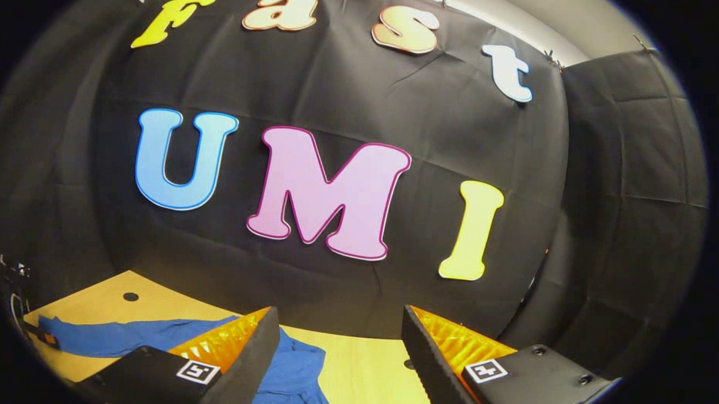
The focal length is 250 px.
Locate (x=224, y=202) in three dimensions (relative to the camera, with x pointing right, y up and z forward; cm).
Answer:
(-36.1, -0.2, 58.7)

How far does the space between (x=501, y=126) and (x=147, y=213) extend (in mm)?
1164

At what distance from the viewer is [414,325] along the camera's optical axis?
0.12m

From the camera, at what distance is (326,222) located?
2.013ft

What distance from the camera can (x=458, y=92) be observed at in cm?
63.3

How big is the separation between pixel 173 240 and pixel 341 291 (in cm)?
54.5

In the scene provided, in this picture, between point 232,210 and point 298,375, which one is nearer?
point 298,375

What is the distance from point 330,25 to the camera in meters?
0.56

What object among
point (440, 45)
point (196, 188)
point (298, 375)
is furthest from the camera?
point (440, 45)

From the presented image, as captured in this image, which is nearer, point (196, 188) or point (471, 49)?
point (196, 188)

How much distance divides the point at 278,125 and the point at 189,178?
30.4 cm

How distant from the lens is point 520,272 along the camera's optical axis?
69.5 cm

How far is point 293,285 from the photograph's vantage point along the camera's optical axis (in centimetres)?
63.4

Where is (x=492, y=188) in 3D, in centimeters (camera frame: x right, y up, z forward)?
(39.8, 4.7, 65.6)

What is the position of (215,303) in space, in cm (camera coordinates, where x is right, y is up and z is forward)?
(-45.6, -37.5, 62.4)

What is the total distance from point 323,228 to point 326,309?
28.6cm

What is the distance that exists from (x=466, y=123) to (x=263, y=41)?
66.6 centimetres

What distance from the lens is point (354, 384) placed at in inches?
17.69

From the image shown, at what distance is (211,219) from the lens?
58.8cm

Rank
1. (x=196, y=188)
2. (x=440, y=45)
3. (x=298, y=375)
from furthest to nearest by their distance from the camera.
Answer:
1. (x=440, y=45)
2. (x=196, y=188)
3. (x=298, y=375)

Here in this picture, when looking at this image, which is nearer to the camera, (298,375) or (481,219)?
(298,375)

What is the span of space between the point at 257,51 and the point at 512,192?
0.92 metres

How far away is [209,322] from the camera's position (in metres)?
0.54
